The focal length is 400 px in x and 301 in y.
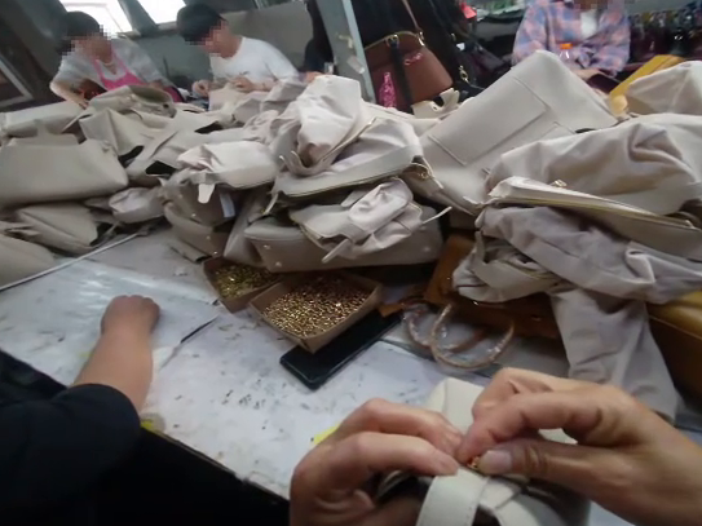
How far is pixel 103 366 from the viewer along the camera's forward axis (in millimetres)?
573

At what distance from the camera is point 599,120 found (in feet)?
1.666

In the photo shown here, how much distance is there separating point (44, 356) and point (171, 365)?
0.253 m

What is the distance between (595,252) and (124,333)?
62.2cm

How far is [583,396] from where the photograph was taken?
0.220 meters

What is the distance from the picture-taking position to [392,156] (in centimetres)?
49.8

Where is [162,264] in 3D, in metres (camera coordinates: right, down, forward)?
(-0.392, 0.001, 0.869)

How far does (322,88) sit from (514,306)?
47.5 cm

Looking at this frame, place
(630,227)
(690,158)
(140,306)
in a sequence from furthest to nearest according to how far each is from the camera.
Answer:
1. (140,306)
2. (690,158)
3. (630,227)

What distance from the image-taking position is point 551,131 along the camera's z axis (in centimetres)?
49.1

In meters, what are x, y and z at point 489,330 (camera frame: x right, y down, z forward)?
(0.177, 0.111, 0.527)

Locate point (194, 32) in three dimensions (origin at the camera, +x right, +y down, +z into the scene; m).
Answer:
(-0.661, -1.282, 1.568)

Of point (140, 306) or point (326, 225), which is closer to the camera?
point (326, 225)

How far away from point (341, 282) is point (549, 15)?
1.687 metres

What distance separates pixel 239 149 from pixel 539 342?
587 millimetres

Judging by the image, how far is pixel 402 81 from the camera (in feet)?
2.698

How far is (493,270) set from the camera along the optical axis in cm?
44.5

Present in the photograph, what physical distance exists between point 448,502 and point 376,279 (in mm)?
436

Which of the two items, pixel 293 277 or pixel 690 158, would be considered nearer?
pixel 690 158

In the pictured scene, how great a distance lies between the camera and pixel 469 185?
51.1 cm

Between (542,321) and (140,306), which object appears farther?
(140,306)

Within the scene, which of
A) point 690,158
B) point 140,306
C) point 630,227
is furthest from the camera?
point 140,306

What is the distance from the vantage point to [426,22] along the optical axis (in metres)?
0.752
